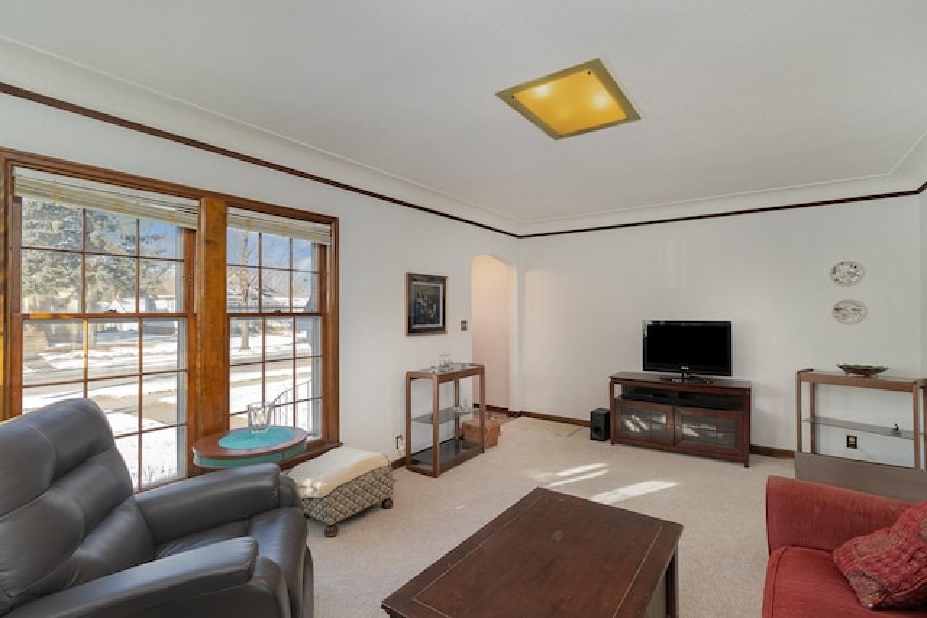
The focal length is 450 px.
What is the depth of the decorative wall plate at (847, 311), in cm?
407.8
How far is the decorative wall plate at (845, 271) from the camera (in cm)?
409.4
